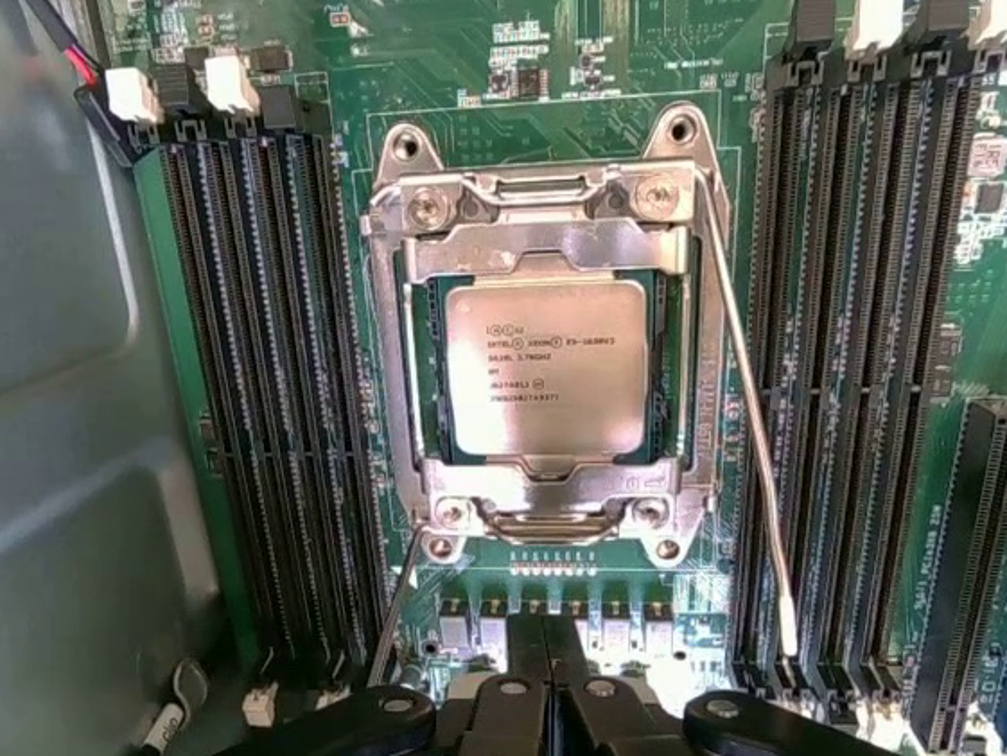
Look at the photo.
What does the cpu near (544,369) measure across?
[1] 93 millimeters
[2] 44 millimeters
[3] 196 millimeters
[2]
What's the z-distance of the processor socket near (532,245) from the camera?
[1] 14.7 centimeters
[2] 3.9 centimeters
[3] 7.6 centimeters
[1]
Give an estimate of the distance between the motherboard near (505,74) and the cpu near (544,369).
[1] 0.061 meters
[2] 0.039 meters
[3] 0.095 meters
[1]
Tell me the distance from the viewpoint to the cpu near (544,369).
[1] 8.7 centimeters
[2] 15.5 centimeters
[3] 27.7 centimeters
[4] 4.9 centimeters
[2]
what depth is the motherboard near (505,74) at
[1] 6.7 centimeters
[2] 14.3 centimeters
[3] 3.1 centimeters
[2]
